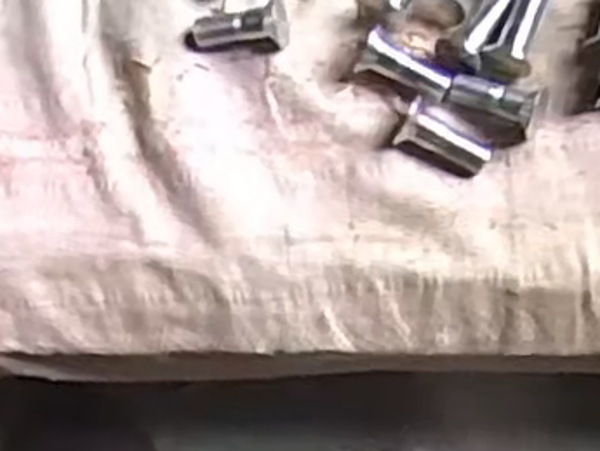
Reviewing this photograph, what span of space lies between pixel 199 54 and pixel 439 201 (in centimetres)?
11.1

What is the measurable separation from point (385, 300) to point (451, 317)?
26 mm

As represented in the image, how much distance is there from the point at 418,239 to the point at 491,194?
3.2cm

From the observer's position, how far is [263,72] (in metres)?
0.401

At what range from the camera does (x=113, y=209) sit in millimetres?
396

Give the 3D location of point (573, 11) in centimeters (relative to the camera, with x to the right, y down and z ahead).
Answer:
(10.4, -8.0, 39.1)

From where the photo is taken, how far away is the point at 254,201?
0.387 meters

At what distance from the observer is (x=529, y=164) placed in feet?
1.244

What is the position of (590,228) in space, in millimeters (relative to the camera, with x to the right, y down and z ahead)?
(106, 2, 367)

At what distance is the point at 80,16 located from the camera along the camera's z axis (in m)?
0.425

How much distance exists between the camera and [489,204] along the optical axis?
0.377 m

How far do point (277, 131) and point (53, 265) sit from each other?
10.0 centimetres

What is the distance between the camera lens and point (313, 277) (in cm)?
37.7

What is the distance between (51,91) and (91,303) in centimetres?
8.6

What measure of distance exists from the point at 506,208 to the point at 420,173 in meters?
0.035

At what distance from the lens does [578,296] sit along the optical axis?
369mm

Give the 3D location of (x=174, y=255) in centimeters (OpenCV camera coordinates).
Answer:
(-4.7, 1.2, 38.4)

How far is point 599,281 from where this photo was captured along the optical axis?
0.365 meters
